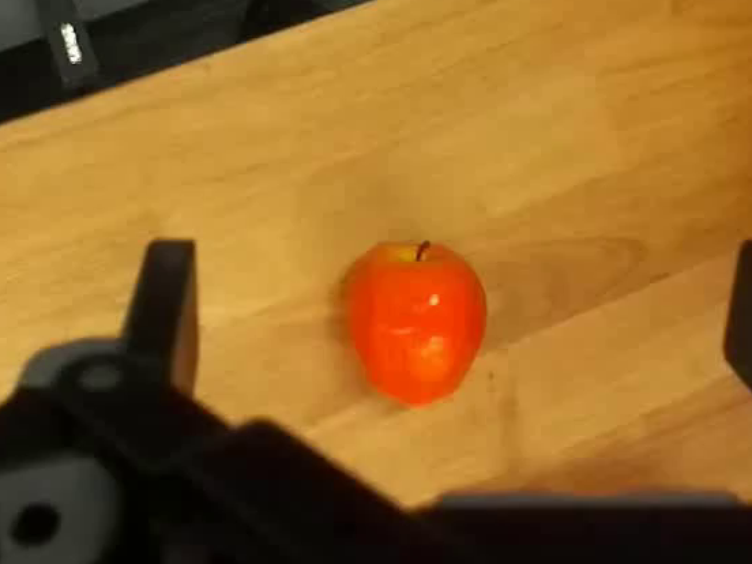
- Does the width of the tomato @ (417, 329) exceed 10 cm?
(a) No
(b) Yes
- a
